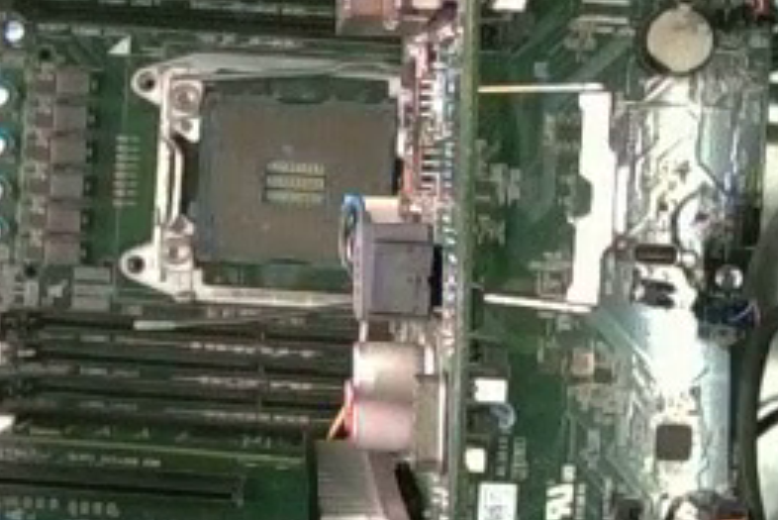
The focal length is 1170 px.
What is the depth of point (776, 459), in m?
0.369
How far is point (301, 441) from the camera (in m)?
0.356
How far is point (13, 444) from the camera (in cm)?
35.8
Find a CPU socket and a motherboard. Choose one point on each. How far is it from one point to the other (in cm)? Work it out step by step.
CPU socket: at (268, 138), depth ≈ 35.6 cm
Motherboard: at (75, 93), depth ≈ 35.4 cm
Difference across the image ≈ 6.0 cm
Depth difference = 35.6 - 35.4 = 0.2 cm
Distance = sqrt(difference across the image^2 + depth difference^2) = sqrt(6.0^2 + 0.2^2) = 6.0 cm
